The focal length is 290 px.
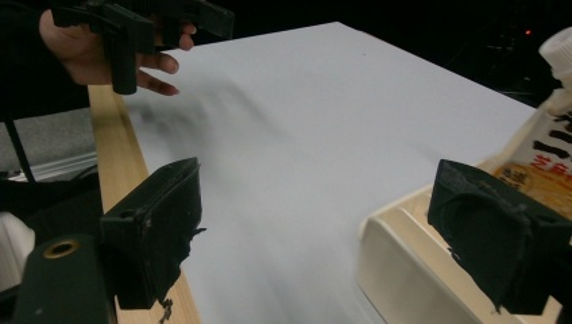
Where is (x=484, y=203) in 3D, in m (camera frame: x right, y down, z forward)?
(0.050, 0.010, 0.073)

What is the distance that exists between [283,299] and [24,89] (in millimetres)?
352

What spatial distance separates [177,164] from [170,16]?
26.0 cm

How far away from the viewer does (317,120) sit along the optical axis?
0.38 meters

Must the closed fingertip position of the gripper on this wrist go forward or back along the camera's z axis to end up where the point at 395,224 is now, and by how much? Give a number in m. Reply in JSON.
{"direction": "forward", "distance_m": 0.085}

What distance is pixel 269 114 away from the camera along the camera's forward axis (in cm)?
39.3

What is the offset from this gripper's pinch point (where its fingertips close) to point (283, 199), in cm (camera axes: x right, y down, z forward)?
(-1.0, 2.9, 16.8)

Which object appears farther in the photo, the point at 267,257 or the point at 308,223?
the point at 308,223

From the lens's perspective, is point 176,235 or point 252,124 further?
point 252,124

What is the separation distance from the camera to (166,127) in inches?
14.44

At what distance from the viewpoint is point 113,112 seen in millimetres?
411

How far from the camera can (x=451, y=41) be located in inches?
55.83

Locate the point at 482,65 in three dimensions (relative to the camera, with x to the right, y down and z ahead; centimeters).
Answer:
(105.4, -51.5, 155.8)

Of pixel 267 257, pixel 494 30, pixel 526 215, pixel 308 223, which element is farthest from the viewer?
pixel 494 30

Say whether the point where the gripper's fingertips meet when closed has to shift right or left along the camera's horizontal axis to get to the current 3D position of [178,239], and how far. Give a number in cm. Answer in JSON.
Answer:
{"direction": "left", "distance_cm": 3.7}

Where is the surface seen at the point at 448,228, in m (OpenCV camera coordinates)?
(0.048, 0.020, 0.087)

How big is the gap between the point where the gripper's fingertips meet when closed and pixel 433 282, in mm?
82

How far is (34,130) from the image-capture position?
1308 mm

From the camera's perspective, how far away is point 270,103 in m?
0.41

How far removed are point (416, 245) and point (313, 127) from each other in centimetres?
21.6

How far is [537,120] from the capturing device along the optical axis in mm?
176

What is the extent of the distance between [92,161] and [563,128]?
4.509 ft

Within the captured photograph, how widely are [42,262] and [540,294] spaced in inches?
4.08

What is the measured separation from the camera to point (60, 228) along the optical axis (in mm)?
293

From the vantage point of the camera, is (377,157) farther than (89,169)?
No

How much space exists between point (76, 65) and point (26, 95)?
0.07 meters

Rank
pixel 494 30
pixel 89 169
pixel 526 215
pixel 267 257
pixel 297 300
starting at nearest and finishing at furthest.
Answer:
pixel 526 215, pixel 297 300, pixel 267 257, pixel 89 169, pixel 494 30
